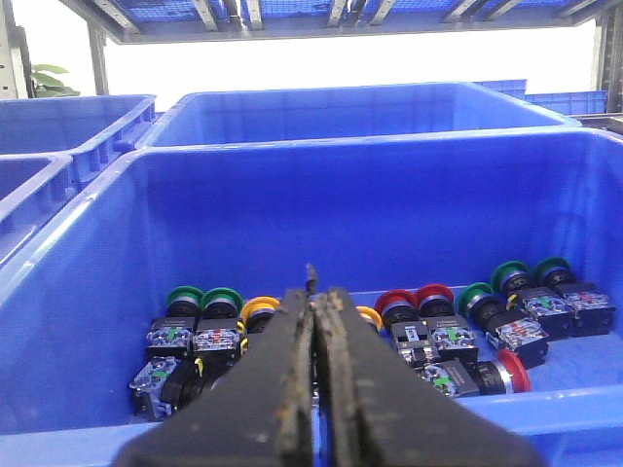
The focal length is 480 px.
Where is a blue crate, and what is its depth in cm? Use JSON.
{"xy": [399, 109], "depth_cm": 74.0}
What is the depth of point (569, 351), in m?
0.397
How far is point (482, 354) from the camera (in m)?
0.392
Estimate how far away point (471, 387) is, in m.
0.330
